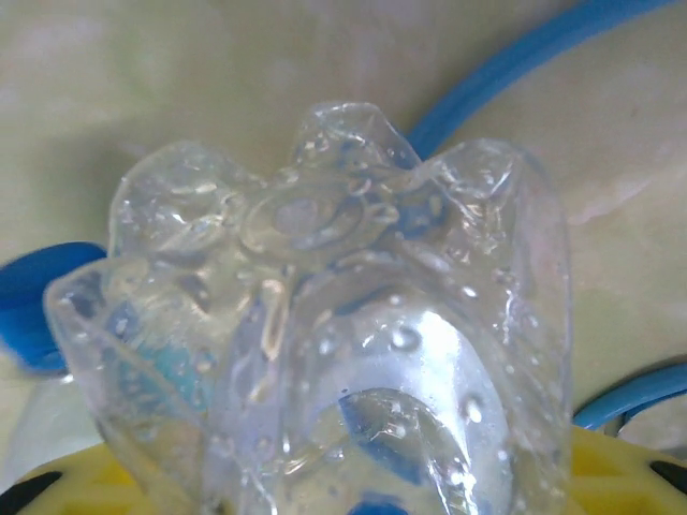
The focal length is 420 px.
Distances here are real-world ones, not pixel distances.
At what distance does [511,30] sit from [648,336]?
0.395 ft

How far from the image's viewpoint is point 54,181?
124mm

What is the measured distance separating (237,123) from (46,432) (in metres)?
0.163

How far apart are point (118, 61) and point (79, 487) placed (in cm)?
9.9

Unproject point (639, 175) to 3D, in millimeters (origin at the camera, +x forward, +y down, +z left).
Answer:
(122, -24, -86)

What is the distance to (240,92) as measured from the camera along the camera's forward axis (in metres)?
0.112

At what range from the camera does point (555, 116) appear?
114 millimetres

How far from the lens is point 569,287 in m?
0.140

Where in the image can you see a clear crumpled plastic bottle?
(323, 334)

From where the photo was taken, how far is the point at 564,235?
0.131 m

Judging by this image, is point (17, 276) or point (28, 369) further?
point (28, 369)

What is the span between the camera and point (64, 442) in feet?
0.595

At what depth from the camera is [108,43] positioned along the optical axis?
0.348 feet

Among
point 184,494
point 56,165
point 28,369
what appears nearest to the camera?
point 184,494

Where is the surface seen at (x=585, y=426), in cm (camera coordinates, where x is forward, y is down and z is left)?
(16.9, 6.9, -9.7)

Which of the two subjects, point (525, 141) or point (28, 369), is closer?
point (525, 141)

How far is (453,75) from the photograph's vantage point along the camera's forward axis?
0.358ft
